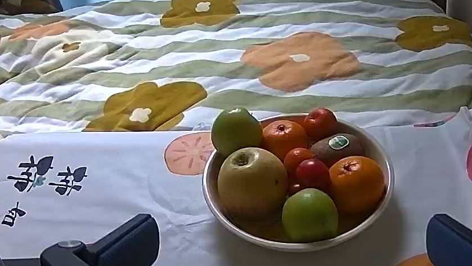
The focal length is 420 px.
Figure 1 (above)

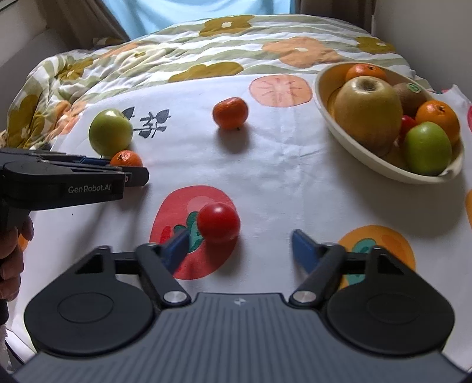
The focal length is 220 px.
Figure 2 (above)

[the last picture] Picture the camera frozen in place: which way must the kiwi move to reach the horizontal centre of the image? left
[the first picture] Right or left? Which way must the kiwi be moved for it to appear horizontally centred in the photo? left
